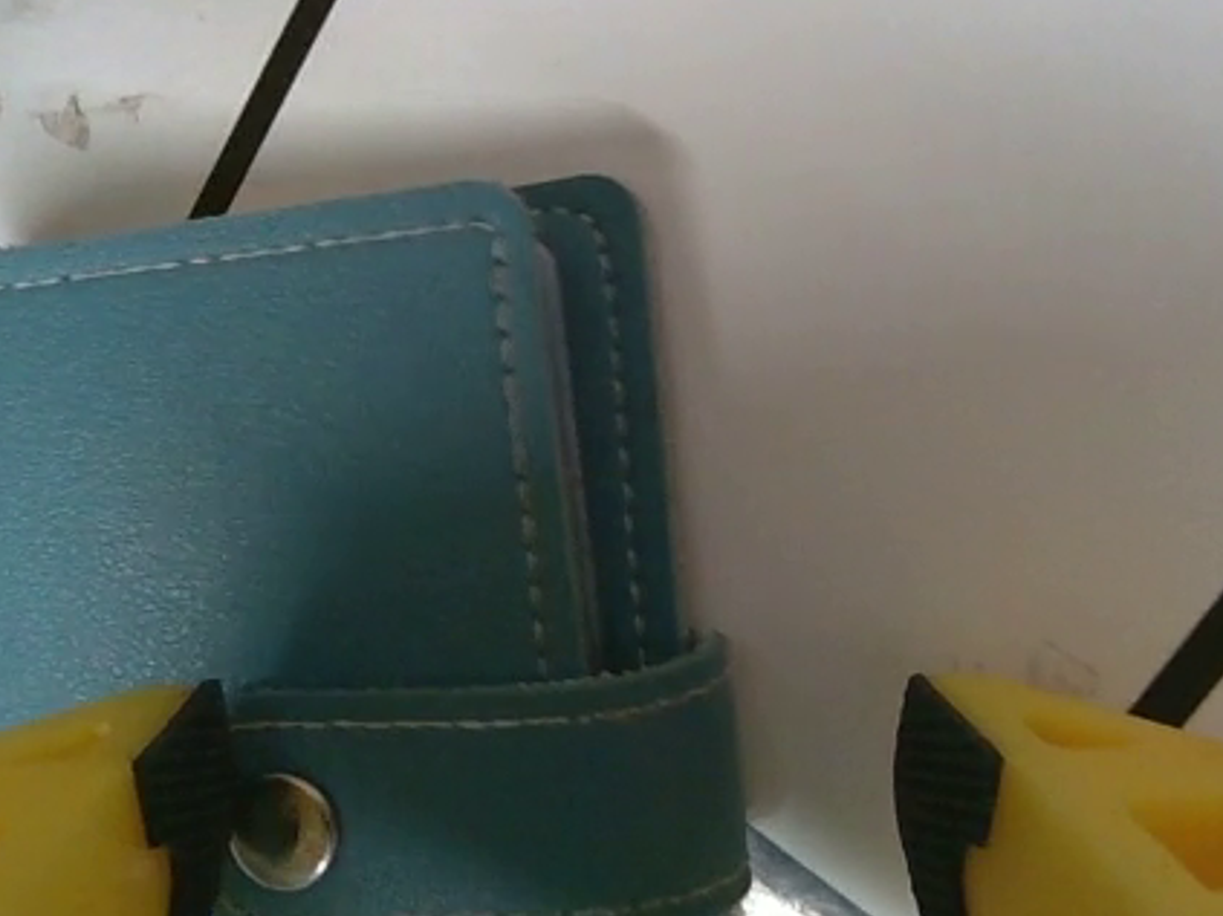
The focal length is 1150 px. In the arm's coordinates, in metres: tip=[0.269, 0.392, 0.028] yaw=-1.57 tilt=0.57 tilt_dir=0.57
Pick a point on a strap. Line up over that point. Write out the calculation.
Strap: pixel (568, 807)
Where the gripper would land: (562, 742)
Gap right in the image ≈ 0.002 m
Gap up in the image ≈ -0.003 m
Image right, in the arm's axes = (cos(yaw), sin(yaw)) = (cos(-1.57), sin(-1.57)) = (0.001, -1.000)
Image up, in the arm's axes = (-sin(yaw), cos(yaw)) = (1.000, 0.001)
Move = gap right · image right + gap up · image up = 0.002 · (0.001, -1.000) + (-0.003) · (1.000, 0.001) = (-0.003, -0.002) m
New position = tip + move = (0.269, 0.392) + (-0.003, -0.002) = (0.266, 0.390) m
Length of the move = √((-0.003)² + (-0.002)²) = 0.004 m
Lined up before moving (within 0.02 m)? 0.004 < 0.02, so yes
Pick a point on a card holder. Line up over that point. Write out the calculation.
Card holder: pixel (328, 455)
Where the gripper would land: (562, 742)
Gap right in the image ≈ -0.018 m
Gap up in the image ≈ 0.023 m
Image right, in the arm's axes = (cos(yaw), sin(yaw)) = (cos(-1.57), sin(-1.57)) = (0.001, -1.000)
Image up, in the arm's axes = (-sin(yaw), cos(yaw)) = (1.000, 0.001)
Move = gap right · image right + gap up · image up = -0.018 · (0.001, -1.000) + 0.023 · (1.000, 0.001) = (0.023, 0.018) m
New position = tip + move = (0.269, 0.392) + (0.023, 0.018) = (0.292, 0.410) m
Length of the move = √(0.023² + 0.018²) = 0.029 m
Lined up before moving (within 0.02 m)? 0.029 ≥ 0.02, so no
